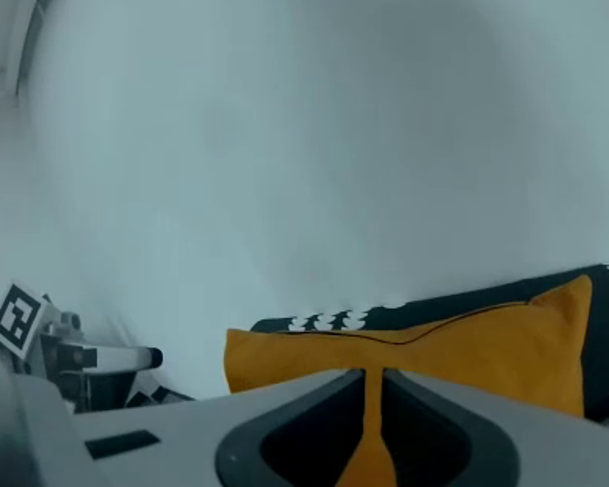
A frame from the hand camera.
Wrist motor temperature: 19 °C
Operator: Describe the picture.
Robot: A gripper with dark fingertips is in front of a mustard-yellow pillow and a dark patterned item against a plain pale wall, with a black-and-white square marker on another device at the left.
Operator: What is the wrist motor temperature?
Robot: The wrist motor temperature is 19 °C.
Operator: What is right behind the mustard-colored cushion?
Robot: A dark item with a white pattern is right behind the mustard-colored cushion, next to the wall.
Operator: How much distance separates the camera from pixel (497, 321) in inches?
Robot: approximately 7.2 in
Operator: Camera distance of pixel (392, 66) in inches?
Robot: approximately 10.4 in
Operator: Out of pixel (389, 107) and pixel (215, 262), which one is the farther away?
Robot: pixel (215, 262)
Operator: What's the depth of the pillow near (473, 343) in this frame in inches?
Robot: approximately 7.2 in
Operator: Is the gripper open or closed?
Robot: Nearly closed, with a small gap
